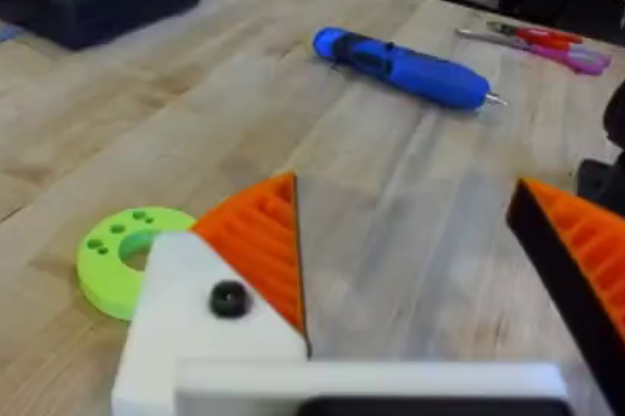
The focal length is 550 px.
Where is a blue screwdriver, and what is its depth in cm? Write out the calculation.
Pixel: (403, 66)
Edges: (313, 42), (503, 101)
Apparent size = sqrt((503 - 313)**2 + (101 - 42)**2) = 199 px
True size ~ 22.7 cm
Distance = focal length * true size / apparent size = 550 * 22.7 / 199 = 62.7 cm
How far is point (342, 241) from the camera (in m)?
0.42
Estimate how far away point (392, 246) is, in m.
0.42
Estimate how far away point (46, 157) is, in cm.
45.8
